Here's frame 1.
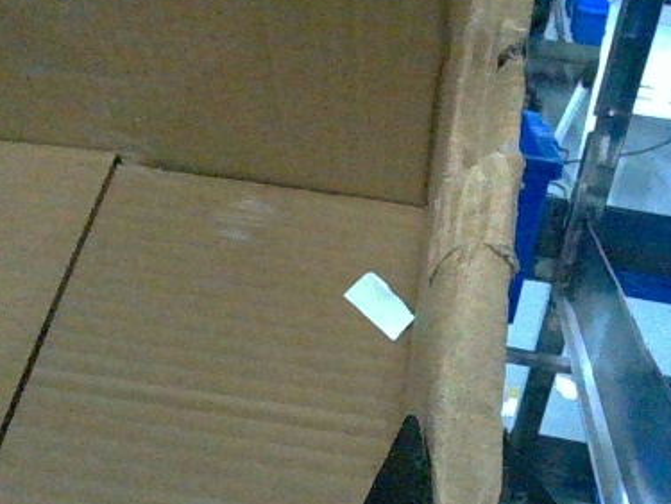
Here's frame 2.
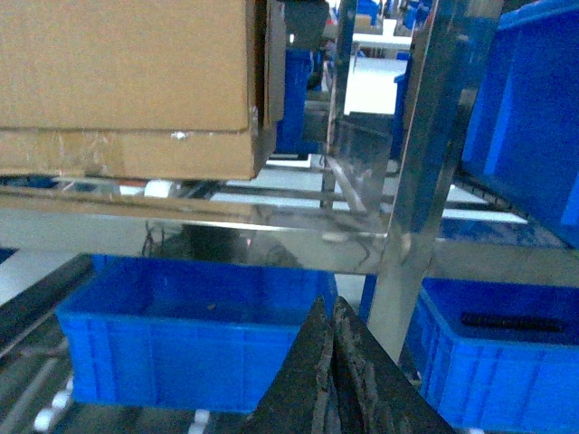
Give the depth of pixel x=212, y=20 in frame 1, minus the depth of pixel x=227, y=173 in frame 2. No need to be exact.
-0.08 m

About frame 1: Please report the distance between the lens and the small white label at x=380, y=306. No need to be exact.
0.29 m

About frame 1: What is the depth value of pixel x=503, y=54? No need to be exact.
0.11 m

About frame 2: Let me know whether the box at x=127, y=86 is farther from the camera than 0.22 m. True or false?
true

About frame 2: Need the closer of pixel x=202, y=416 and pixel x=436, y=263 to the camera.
pixel x=436, y=263

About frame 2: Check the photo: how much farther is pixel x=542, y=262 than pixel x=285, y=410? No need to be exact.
0.22 m

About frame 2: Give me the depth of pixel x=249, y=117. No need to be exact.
0.32 m

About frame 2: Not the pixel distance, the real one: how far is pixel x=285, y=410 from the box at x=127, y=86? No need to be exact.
0.32 m

